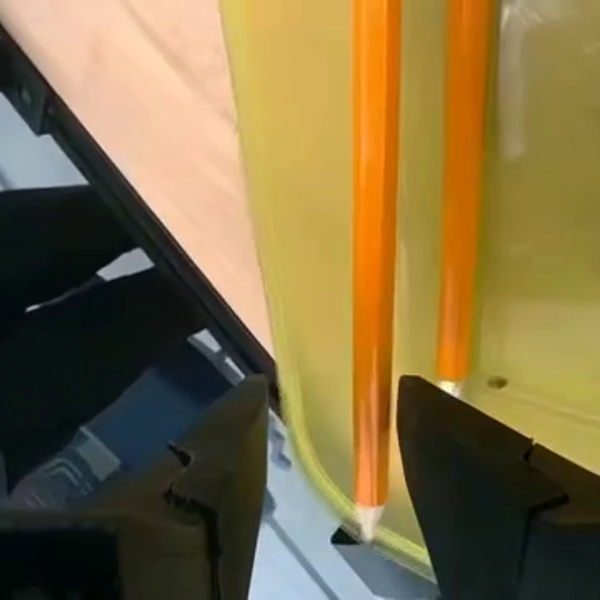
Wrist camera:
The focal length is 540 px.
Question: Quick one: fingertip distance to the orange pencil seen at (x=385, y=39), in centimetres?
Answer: 6.5cm.

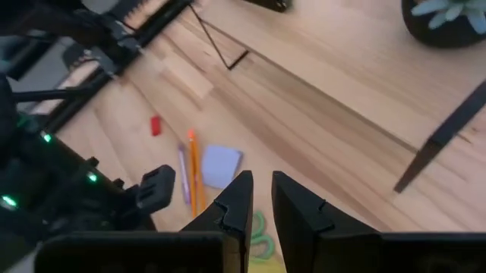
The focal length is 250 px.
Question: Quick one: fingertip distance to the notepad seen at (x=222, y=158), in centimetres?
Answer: 35.4cm.

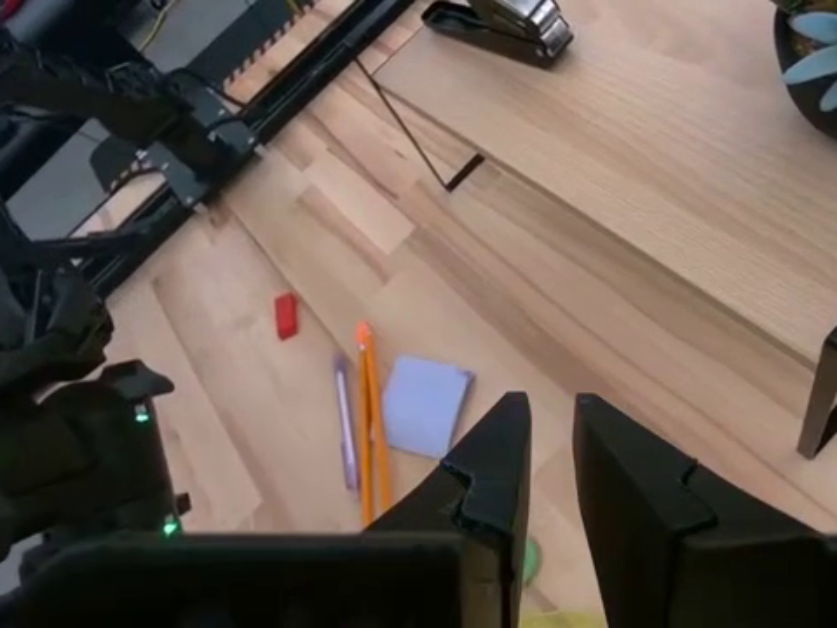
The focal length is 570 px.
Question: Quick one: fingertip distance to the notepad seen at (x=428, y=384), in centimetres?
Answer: 37.7cm.

